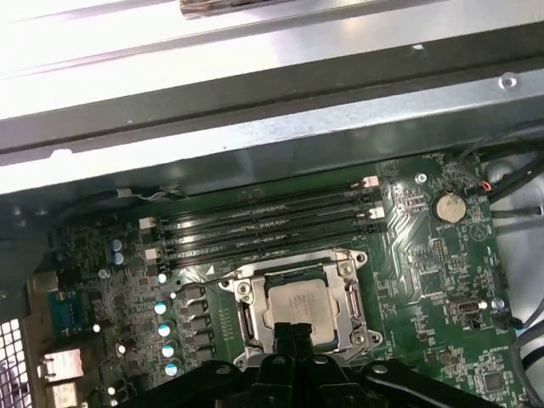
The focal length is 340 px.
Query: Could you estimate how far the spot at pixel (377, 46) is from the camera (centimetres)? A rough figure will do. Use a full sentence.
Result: The range from the camera to the spot at pixel (377, 46) is 26 cm.
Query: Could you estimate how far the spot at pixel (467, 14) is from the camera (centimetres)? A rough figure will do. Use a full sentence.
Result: The range from the camera to the spot at pixel (467, 14) is 26 cm.
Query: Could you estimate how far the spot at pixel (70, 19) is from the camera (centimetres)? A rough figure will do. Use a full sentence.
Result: The range from the camera to the spot at pixel (70, 19) is 26 cm.
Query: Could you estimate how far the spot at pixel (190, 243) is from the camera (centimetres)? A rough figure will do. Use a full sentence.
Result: The range from the camera to the spot at pixel (190, 243) is 23 cm.
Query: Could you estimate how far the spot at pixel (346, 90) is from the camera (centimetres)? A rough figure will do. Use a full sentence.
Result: The range from the camera to the spot at pixel (346, 90) is 9 cm.
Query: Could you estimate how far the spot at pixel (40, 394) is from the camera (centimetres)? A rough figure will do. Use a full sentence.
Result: The range from the camera to the spot at pixel (40, 394) is 20 cm.
